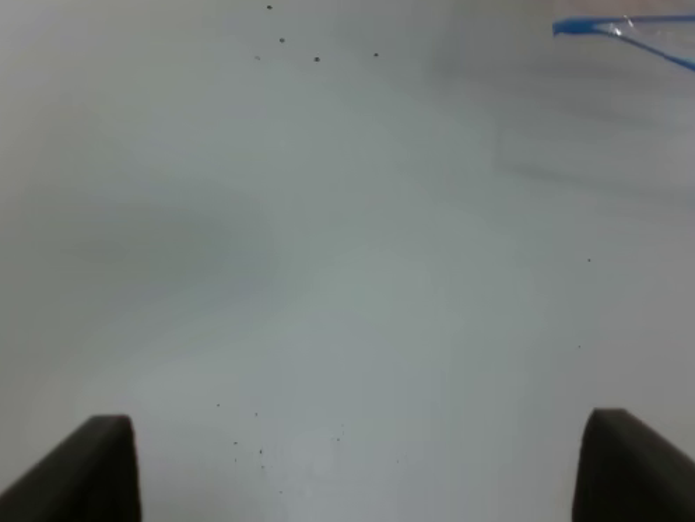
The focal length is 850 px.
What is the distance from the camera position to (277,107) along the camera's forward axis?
45.7 cm

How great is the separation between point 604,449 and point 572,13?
0.449 metres

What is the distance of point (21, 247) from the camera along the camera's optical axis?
1.314 ft

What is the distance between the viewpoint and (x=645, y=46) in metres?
0.506

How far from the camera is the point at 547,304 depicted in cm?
41.4

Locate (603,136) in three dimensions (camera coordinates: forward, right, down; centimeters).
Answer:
(46.9, 14.0, -6.8)

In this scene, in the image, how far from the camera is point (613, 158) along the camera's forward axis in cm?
46.2

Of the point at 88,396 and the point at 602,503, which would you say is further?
the point at 88,396

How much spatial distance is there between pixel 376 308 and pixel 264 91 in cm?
14.1

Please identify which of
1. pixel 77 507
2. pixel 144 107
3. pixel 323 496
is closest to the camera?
pixel 77 507

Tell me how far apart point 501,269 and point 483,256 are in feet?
0.036

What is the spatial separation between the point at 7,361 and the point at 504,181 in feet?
0.847

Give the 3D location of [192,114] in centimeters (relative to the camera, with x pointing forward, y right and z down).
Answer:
(44.9, -8.2, -7.8)

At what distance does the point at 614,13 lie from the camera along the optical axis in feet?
1.697

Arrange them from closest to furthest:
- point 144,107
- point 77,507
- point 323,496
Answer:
point 77,507, point 323,496, point 144,107

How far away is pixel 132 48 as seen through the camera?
1.535 ft

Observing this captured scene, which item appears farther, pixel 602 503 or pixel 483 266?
pixel 483 266

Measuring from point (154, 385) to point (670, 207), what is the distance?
0.278 m

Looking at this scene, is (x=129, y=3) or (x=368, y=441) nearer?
(x=368, y=441)

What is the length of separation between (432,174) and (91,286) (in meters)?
0.181

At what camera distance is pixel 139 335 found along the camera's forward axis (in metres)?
0.384

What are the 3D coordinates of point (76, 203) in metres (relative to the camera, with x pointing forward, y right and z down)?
(0.415, -0.133, -0.028)

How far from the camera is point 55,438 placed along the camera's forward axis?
1.175 feet
